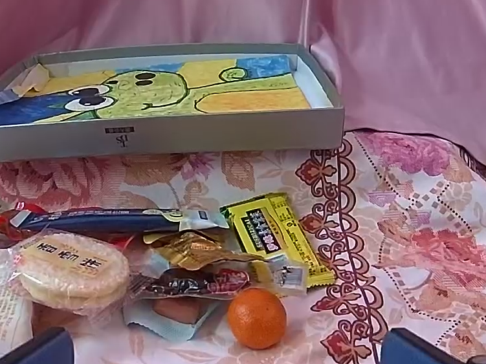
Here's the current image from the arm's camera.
**To push the rice crackers at (70,271) away from the mandarin at (257,318), should I put my hand on the left or right side of the rice crackers at (70,271), as seen from the camera?**
right

**Sweeping the rice crackers at (70,271) farther from the mandarin at (257,318): fingers go on which side of the rice crackers at (70,271), left or right, in the camera view?**
right

